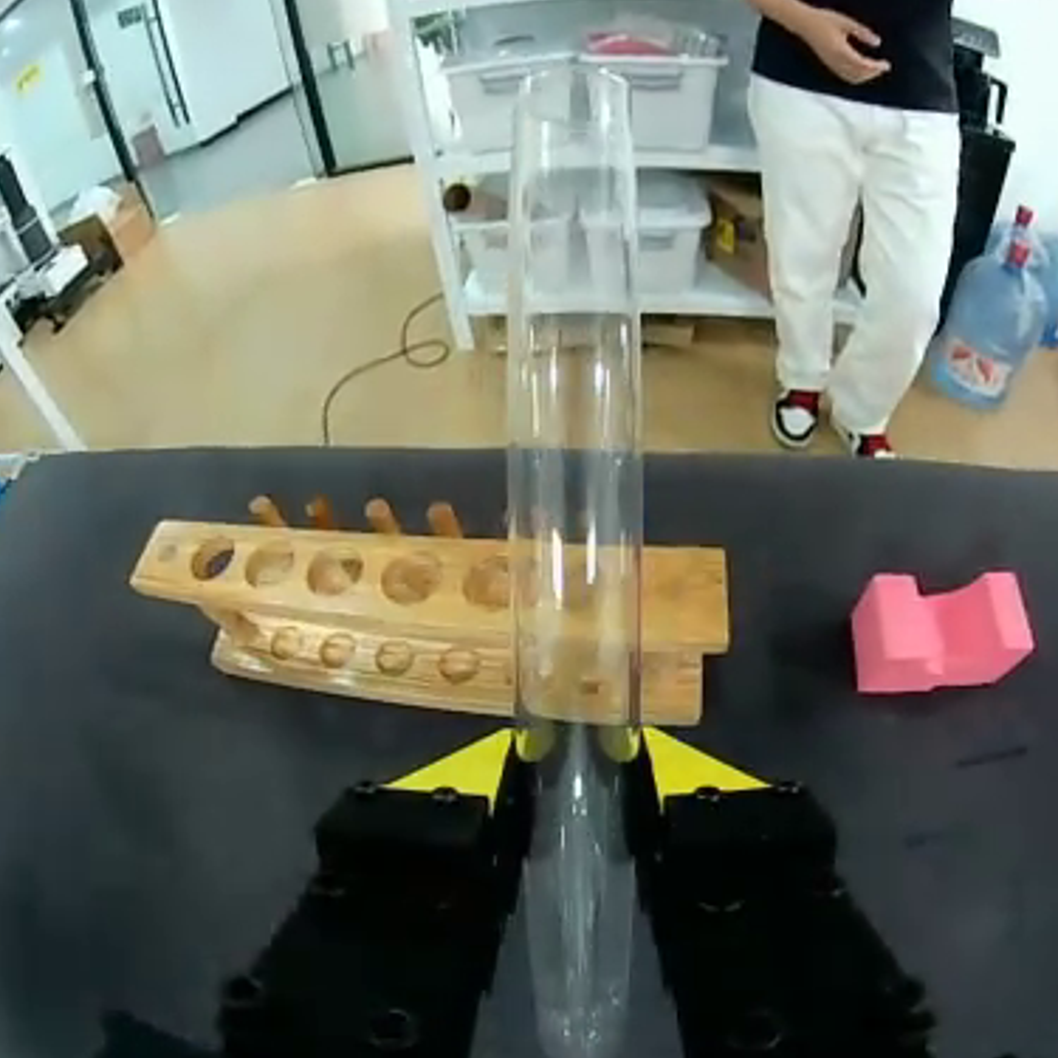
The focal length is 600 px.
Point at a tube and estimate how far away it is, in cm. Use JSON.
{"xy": [571, 300], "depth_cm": 9.1}
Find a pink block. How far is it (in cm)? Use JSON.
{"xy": [966, 636], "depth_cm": 23.4}
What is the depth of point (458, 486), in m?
0.327
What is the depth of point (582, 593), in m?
0.092
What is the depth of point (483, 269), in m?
1.435
